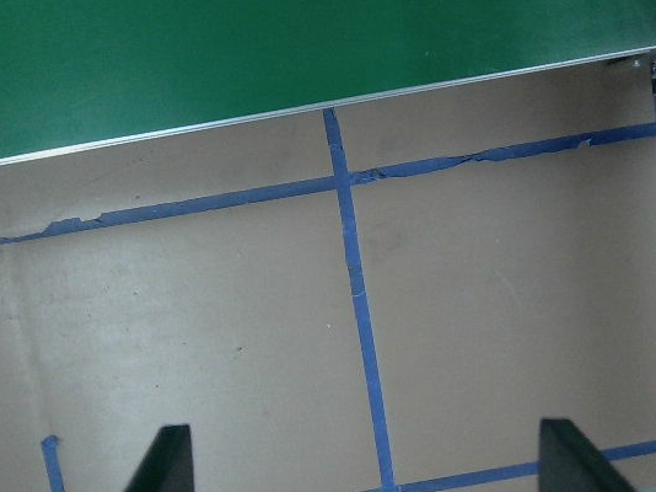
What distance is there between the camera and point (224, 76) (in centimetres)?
33.3

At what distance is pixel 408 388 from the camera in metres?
0.439

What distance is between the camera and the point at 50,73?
1.083 feet

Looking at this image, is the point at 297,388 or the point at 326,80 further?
the point at 297,388

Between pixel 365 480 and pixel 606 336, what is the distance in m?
0.214

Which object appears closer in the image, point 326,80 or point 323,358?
point 326,80

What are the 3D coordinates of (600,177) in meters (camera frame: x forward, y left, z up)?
(0.424, -0.201, 0.050)

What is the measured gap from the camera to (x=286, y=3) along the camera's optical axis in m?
0.329

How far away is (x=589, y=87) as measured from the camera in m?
0.415

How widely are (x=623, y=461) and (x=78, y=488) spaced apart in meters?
0.423

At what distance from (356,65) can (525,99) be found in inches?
5.88

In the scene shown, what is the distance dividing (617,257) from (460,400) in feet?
0.524

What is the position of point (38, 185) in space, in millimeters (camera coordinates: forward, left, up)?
(408, 209, 44)

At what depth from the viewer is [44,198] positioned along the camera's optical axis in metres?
0.410

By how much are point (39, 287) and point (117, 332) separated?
6.5 centimetres

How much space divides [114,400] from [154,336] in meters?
0.058

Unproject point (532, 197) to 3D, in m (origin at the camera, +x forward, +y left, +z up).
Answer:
(0.424, -0.151, 0.036)

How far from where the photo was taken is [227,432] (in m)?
0.438

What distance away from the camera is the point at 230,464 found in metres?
0.441

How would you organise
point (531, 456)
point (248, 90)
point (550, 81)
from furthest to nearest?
point (531, 456) > point (550, 81) > point (248, 90)

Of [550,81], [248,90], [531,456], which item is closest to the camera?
[248,90]

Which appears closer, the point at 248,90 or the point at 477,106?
the point at 248,90

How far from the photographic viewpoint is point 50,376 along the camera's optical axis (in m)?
0.427
